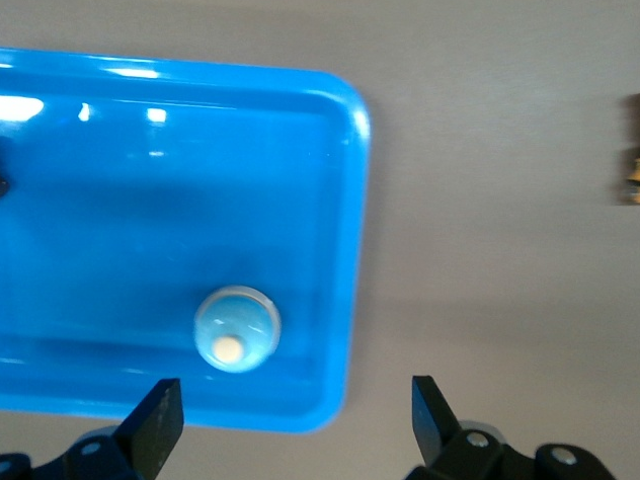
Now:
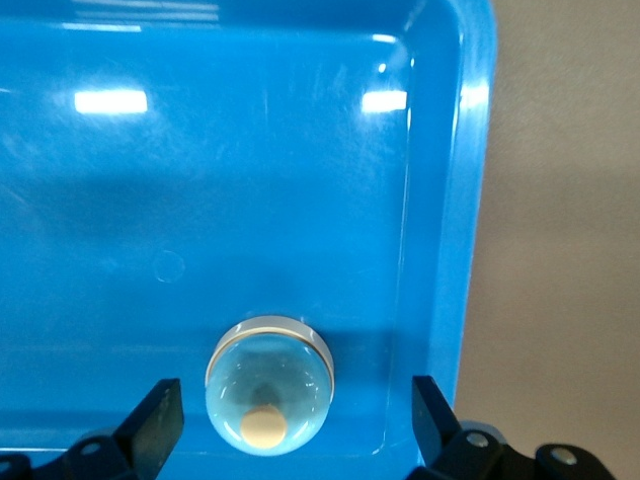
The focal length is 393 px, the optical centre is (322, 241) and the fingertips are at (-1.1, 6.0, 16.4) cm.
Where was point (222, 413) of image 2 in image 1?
[203, 342]
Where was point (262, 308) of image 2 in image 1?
[235, 279]
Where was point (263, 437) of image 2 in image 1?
[228, 357]
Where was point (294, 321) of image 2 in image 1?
[253, 289]
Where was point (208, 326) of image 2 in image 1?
[198, 289]
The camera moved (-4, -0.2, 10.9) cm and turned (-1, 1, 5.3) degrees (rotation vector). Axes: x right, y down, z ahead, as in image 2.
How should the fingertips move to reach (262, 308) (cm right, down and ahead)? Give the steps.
Match in image 1: (235, 279)
Lens distortion: small
Corrected for the turn = (235, 279) rotated by (1, -1, -5.3) degrees = (232, 280)
Shift in x = 232 - 262 = -30 px
Pixels from centre = 232 - 322 = -90 px
Depth = (focal length * move right - pixels from centre * move ahead) / shift = (393 * (-4) - (-90) * 10.9) / (-30) = (-1572 - (-981)) / (-30) = -591 / (-30) = 19.7 cm
Right of the camera = (x - centre x) * depth / focal length = (262 - 322) * 19.7 / 393 = -3.0 cm
Down from the camera = (y - centre y) * depth / focal length = (308 - 241) * 19.7 / 393 = 3.4 cm
From the fingertips = (right, down, depth) - fingertips = (-3.0, 3.4, 19.7) - (-1.1, 6.0, 16.4) = (-1.9, -2.6, 3.3) cm
Between the fingers? no
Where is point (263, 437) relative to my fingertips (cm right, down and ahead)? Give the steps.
Match in image 1: (228, 357)
Lens distortion: small
Corrected for the turn = (228, 357) rotated by (1, -1, -5.3) degrees = (232, 359)
Shift in y = 359 - 437 = -78 px
Pixels from centre = 359 - 241 = 118 px
Depth = (focal length * move down - pixels from centre * move ahead) / shift = (393 * (-0.2) - 118 * 10.9) / (-78) = (-78.6 - 1286.2) / (-78) = -1364.8 / (-78) = 17.5 cm
Right of the camera = (x - centre x) * depth / focal length = (263 - 322) * 17.5 / 393 = -2.6 cm
Down from the camera = (y - centre y) * depth / focal length = (437 - 241) * 17.5 / 393 = 8.7 cm
From the fingertips = (right, down, depth) - fingertips = (-2.6, 8.7, 17.5) - (-1.1, 6.0, 16.4) = (-1.5, 2.7, 1.1) cm
Between the fingers? no
